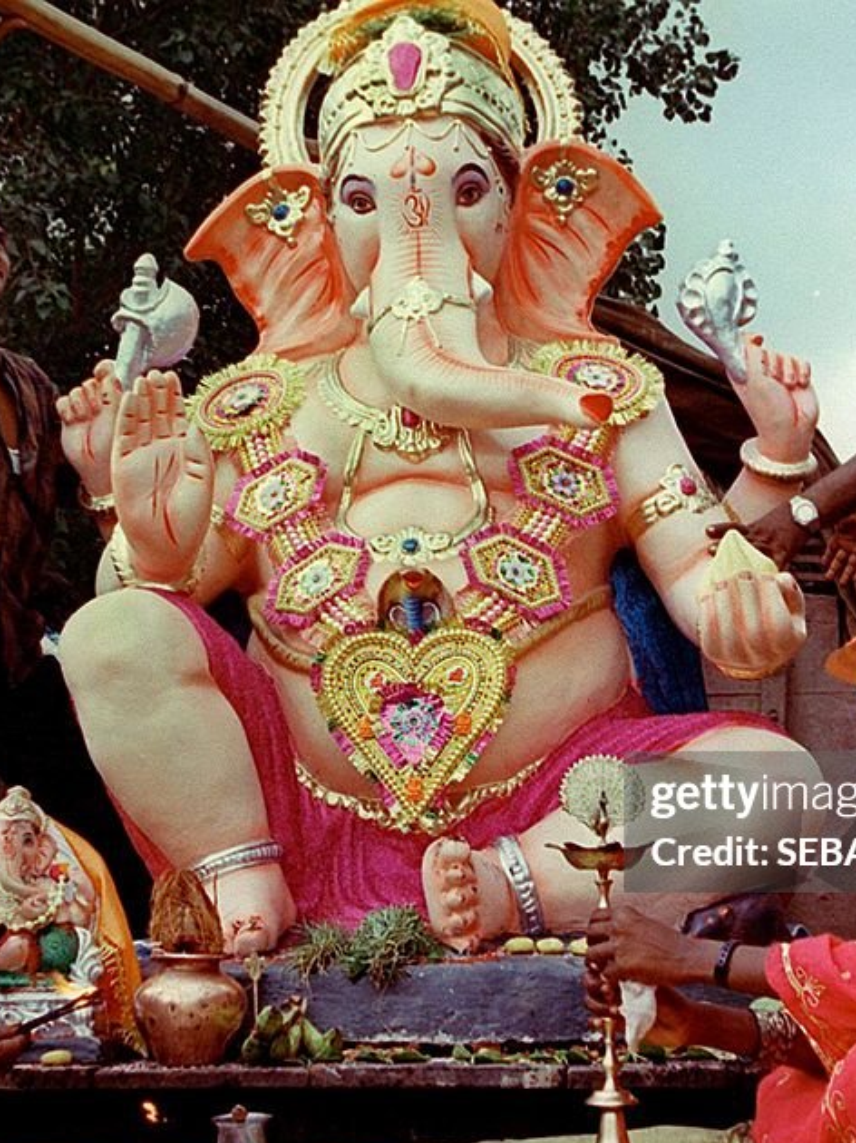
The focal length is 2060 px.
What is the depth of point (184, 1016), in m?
3.623
